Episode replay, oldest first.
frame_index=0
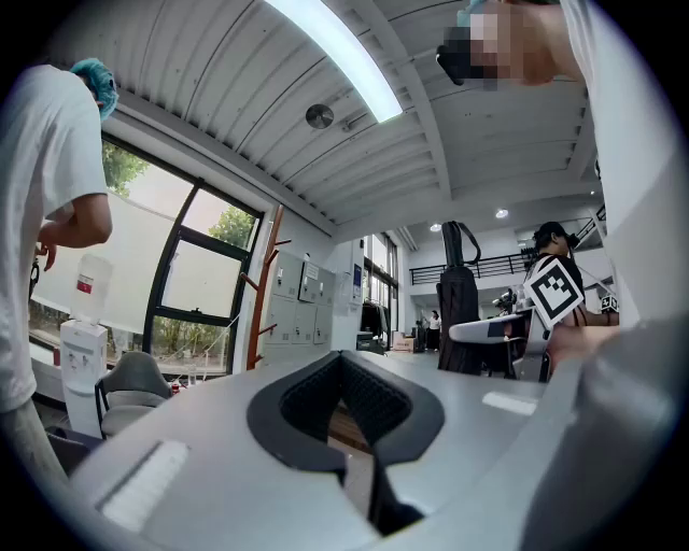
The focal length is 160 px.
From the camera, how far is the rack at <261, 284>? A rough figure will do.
Roughly 0.6m.
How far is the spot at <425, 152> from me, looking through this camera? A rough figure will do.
It's 1.4m away.
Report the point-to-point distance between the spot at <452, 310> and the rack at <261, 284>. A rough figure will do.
They're about 0.6m apart.
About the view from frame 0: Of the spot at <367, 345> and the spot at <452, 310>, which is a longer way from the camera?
the spot at <367, 345>
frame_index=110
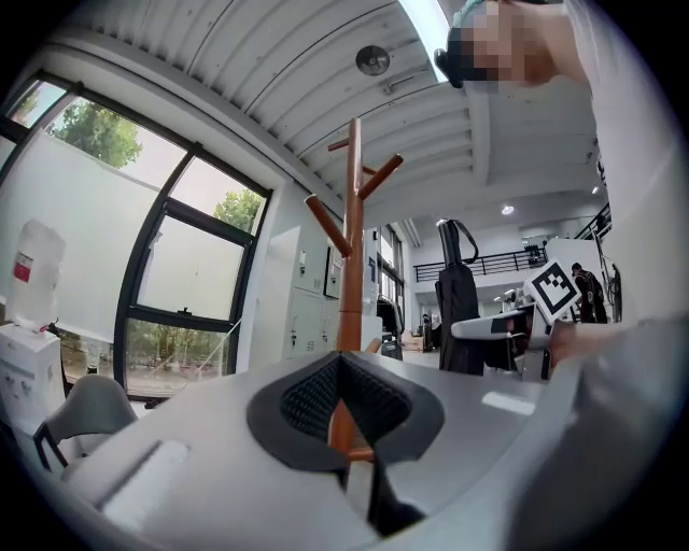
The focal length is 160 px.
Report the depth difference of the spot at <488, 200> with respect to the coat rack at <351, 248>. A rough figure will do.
Roughly 1.2m farther from the camera.
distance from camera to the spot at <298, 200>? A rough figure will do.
Depth: 1.7m.
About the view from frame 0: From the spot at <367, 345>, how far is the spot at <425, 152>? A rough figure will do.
2.7m or so.
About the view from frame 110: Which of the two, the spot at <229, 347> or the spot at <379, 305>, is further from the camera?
Farther: the spot at <379, 305>
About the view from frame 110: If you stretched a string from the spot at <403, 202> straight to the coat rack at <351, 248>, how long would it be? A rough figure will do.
Close to 2.3m.
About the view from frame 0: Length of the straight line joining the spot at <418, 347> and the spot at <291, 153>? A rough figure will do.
Roughly 6.6m in a straight line.
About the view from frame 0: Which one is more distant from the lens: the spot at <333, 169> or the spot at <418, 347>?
It's the spot at <418, 347>.
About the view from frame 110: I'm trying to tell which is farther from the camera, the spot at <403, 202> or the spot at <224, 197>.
The spot at <403, 202> is the more distant one.
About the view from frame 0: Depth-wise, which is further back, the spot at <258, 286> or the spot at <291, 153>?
the spot at <291, 153>
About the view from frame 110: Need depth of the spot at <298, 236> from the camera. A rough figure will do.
Looks like 1.1m.
